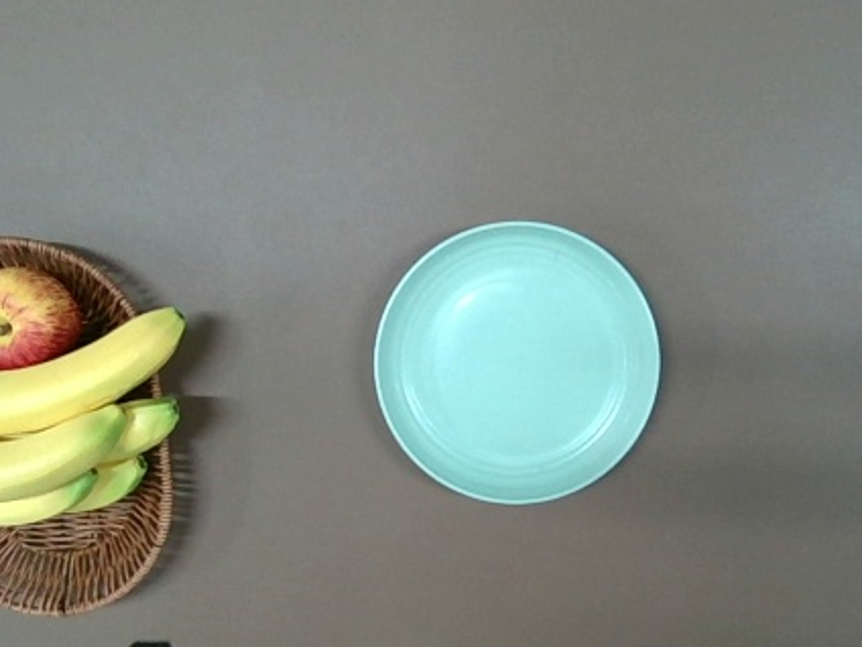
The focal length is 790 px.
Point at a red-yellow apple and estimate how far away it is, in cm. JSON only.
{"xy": [15, 314], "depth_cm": 51.6}
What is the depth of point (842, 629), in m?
0.596
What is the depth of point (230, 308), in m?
0.577
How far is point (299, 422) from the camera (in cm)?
58.9
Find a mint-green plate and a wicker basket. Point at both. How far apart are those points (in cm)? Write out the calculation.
Mint-green plate: pixel (517, 363), depth ≈ 56.9 cm
Wicker basket: pixel (45, 560), depth ≈ 60.4 cm
Difference in the image plane ≈ 39.1 cm
Depth difference = 60.4 − 56.9 = 3.5 cm
Distance = √(difference in the image plane² + depth difference²) = √(39.1² + 3.5²) = 39.3 cm
